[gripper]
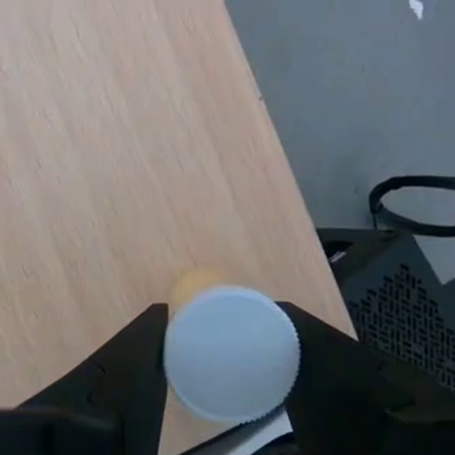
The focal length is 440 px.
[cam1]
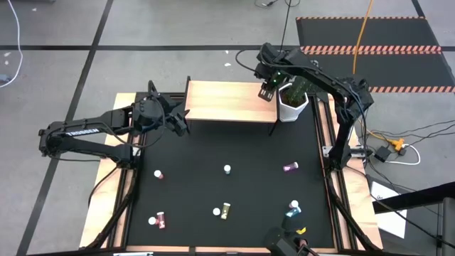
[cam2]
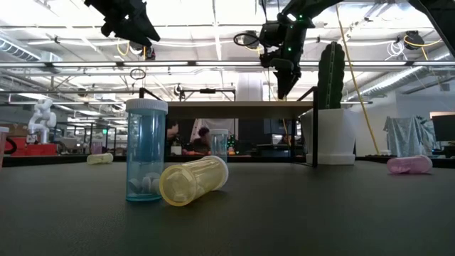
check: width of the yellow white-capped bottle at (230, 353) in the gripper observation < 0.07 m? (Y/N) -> Y
